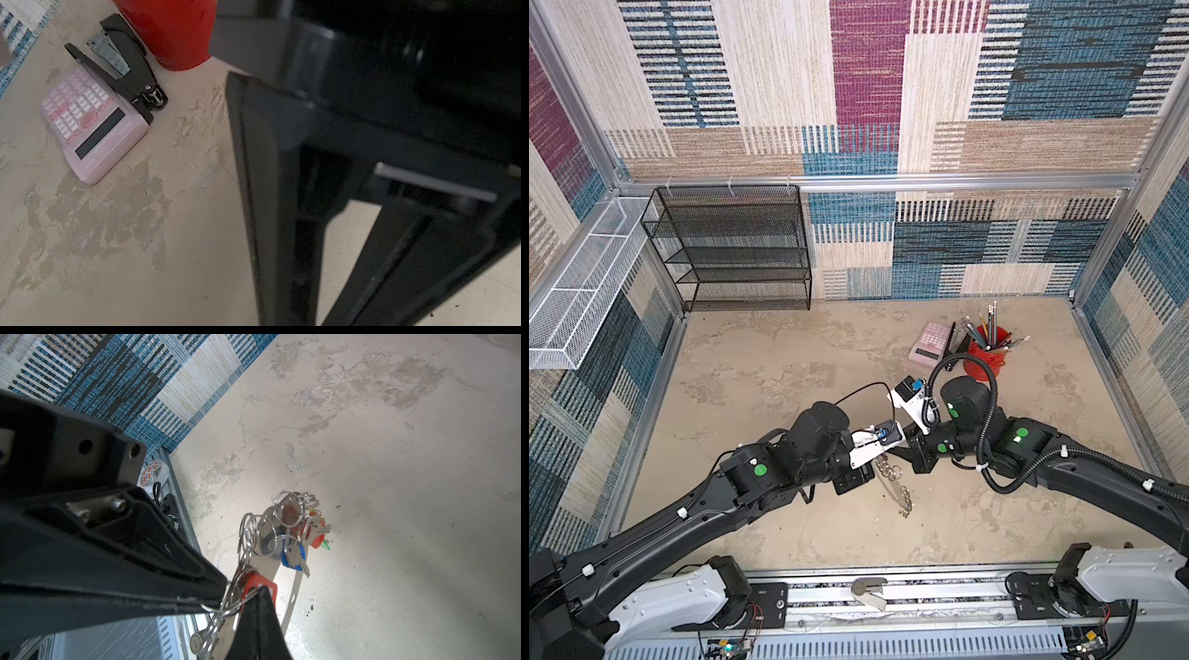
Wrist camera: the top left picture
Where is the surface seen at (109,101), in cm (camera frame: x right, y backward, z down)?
(-15.5, -47.0, -5.6)

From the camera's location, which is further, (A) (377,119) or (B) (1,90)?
(B) (1,90)

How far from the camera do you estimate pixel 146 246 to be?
15.07 inches

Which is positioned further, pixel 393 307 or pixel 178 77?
pixel 178 77

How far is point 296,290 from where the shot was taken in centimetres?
8.0

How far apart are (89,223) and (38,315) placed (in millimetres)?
89

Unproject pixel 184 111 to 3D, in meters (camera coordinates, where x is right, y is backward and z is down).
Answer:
(-0.075, -0.447, -0.046)

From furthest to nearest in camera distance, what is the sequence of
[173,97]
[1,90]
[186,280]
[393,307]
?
1. [1,90]
2. [173,97]
3. [186,280]
4. [393,307]

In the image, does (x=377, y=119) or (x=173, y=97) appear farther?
(x=173, y=97)

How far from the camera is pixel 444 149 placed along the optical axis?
6.4cm

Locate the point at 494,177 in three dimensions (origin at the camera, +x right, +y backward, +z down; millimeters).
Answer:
(41, -68, 2)

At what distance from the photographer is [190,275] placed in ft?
1.151

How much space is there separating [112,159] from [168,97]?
85 millimetres

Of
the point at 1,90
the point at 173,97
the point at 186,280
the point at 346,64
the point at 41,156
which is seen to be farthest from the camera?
the point at 1,90

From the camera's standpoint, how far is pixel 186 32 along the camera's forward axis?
1.457 feet

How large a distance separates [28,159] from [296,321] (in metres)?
0.495

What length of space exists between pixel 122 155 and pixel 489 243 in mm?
411

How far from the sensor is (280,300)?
0.081 meters

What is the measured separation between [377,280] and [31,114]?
21.09 inches

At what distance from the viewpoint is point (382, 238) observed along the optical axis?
0.348ft

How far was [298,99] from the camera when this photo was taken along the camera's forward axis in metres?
0.059

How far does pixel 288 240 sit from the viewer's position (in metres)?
0.071

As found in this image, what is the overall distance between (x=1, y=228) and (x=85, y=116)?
141mm
